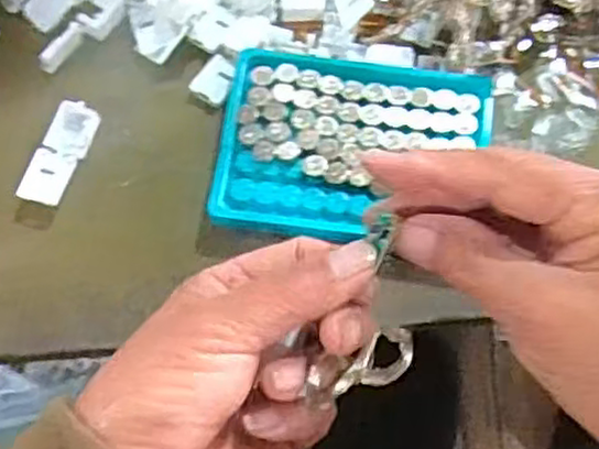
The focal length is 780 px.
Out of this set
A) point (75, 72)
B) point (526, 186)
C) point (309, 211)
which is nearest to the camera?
point (526, 186)

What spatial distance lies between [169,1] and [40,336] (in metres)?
0.182

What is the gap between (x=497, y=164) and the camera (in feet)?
0.787

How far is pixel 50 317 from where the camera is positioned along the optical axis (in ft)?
1.226

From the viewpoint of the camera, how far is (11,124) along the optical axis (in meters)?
0.402

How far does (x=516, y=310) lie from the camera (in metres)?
0.240

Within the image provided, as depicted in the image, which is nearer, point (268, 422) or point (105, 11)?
point (268, 422)

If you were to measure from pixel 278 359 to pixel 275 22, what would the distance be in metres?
0.219

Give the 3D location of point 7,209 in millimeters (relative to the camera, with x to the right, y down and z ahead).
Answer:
(-144, -7, 388)

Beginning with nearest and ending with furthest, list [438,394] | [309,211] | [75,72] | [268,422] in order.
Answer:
[268,422] < [309,211] < [75,72] < [438,394]

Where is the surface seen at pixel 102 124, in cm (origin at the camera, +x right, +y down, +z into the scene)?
(-10.1, -5.1, 40.3)

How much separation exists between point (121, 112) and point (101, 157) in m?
0.027

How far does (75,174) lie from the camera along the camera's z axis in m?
0.391

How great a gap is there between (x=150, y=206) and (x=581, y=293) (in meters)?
0.229

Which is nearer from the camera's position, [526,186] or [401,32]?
[526,186]

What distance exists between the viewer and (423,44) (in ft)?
1.371

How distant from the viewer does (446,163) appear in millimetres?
243

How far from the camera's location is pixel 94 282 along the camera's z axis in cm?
37.9

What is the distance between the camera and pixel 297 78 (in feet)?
1.283

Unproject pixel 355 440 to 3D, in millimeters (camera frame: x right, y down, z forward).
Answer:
(39, 150, 539)

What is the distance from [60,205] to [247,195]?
0.093 m

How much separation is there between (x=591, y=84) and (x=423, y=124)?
10.1 cm

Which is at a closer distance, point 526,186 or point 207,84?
point 526,186
